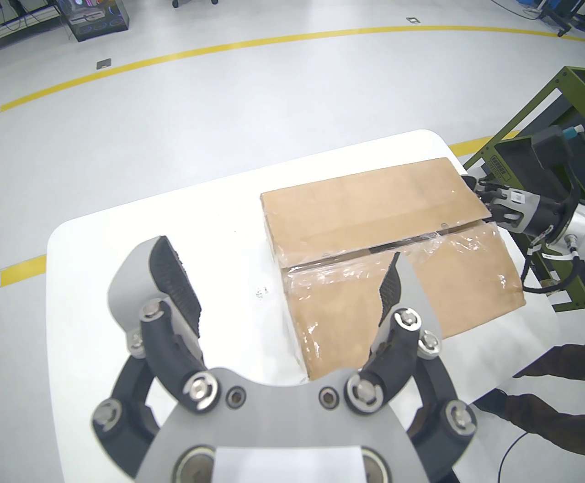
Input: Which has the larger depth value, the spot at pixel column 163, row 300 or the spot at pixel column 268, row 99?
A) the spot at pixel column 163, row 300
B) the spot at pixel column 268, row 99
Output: B) the spot at pixel column 268, row 99
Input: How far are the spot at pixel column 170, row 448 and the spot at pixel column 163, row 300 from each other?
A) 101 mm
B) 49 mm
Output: B) 49 mm
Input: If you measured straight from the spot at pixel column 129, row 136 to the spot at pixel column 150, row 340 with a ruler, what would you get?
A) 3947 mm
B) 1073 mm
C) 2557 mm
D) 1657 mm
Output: D) 1657 mm
